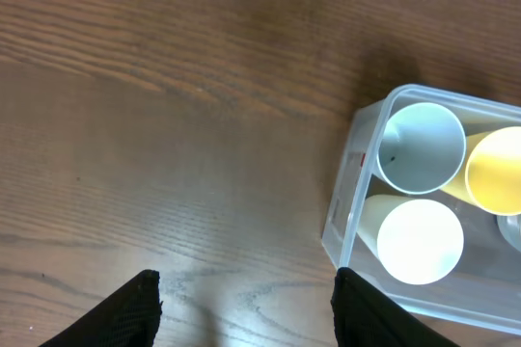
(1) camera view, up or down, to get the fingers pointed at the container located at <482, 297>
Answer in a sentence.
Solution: Go down to aim at the container located at <482, 297>.
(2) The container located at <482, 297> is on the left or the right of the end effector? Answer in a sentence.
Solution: I'd say right.
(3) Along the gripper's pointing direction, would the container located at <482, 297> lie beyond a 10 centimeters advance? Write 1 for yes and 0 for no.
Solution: 1
